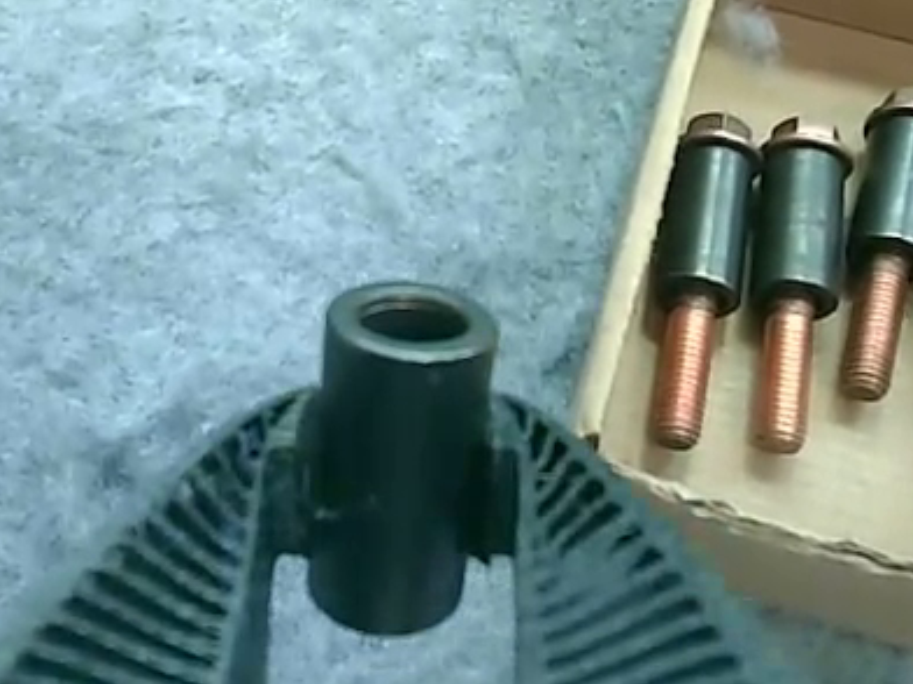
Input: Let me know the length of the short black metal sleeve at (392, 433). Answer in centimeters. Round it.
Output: 4 centimeters
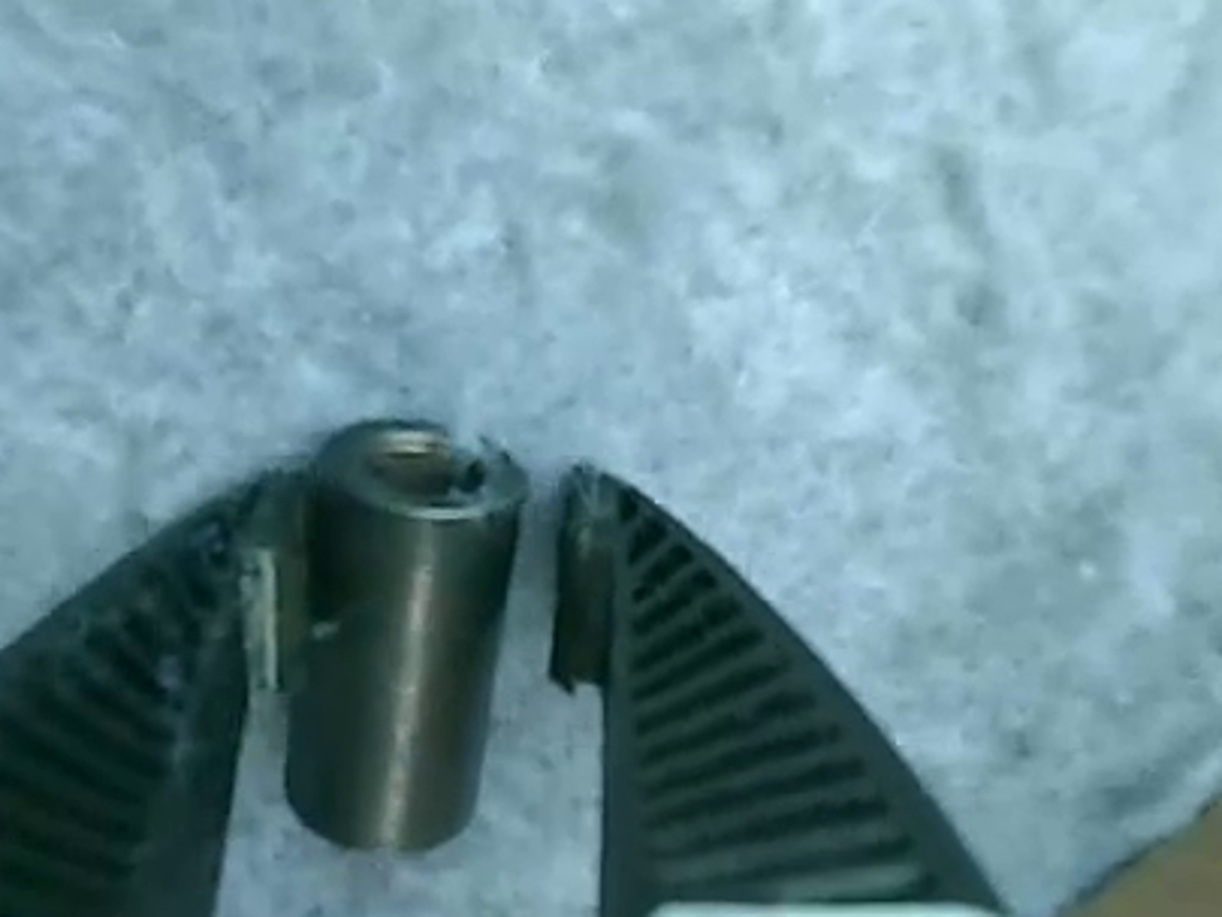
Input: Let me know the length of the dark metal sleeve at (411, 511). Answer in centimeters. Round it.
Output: 4 centimeters
